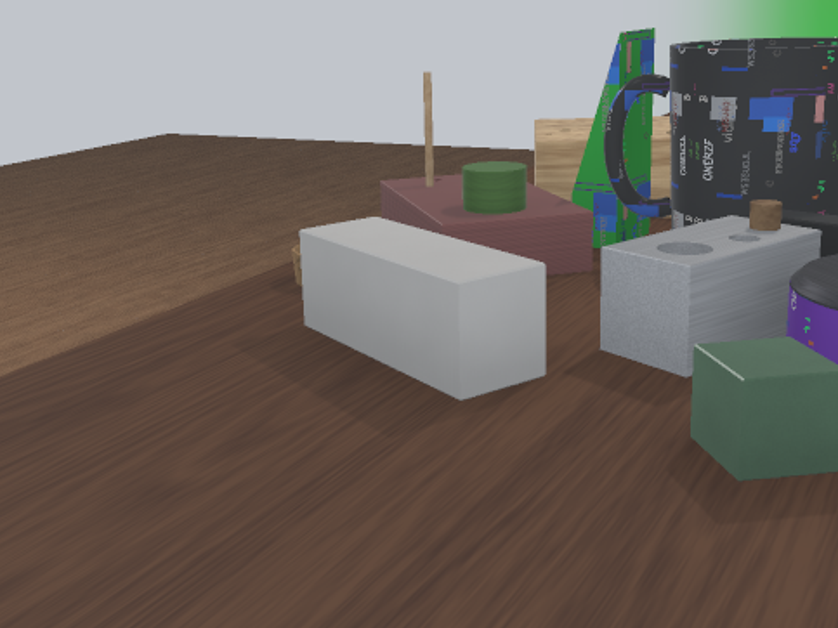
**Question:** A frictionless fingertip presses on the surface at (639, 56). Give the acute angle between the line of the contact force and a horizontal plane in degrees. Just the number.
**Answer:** 0

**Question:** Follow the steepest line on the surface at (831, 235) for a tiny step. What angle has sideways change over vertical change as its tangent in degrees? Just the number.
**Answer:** 1

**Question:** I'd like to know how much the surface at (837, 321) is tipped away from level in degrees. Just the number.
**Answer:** 90

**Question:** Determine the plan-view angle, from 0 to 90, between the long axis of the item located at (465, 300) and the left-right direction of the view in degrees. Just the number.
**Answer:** 54

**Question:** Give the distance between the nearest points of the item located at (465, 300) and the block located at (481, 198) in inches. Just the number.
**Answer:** 2

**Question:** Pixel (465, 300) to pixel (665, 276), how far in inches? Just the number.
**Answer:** 3

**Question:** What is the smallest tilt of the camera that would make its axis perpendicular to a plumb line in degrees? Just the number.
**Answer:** 17

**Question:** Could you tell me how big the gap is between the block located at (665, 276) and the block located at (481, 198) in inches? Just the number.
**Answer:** 3

